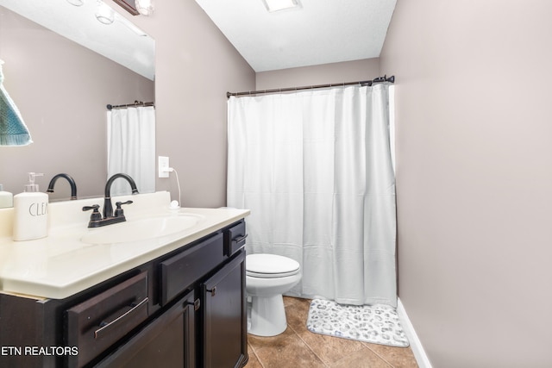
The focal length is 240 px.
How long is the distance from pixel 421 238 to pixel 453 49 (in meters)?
0.93

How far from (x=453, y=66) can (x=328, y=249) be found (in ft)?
5.11

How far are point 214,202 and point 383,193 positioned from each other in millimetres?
1403

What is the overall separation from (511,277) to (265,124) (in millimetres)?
1899

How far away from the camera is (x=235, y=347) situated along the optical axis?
1165mm

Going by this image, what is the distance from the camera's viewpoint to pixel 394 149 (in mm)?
1903

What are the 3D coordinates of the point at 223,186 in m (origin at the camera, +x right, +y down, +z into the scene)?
(-0.49, 0.02, 2.27)

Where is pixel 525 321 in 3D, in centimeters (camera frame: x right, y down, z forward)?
(60, 33, 58)

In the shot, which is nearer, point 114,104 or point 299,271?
point 114,104

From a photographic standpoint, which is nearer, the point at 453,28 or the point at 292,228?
the point at 453,28

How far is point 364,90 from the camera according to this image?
77.9 inches

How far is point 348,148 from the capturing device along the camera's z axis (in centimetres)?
201

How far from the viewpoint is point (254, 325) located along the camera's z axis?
1.68 metres

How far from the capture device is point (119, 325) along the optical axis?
562 mm

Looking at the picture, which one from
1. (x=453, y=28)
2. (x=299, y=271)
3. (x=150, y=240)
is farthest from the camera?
(x=299, y=271)

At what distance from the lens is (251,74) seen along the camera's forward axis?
9.25 feet

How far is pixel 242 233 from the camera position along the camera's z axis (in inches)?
49.8

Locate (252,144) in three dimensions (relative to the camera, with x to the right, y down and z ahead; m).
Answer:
(-0.22, -0.36, 2.23)

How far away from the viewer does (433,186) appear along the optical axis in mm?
1155

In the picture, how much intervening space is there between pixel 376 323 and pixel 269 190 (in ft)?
4.32

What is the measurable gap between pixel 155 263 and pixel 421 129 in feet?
4.54

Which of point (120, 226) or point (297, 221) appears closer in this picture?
point (120, 226)

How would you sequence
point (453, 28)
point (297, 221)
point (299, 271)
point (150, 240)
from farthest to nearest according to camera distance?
point (297, 221) > point (299, 271) > point (453, 28) > point (150, 240)
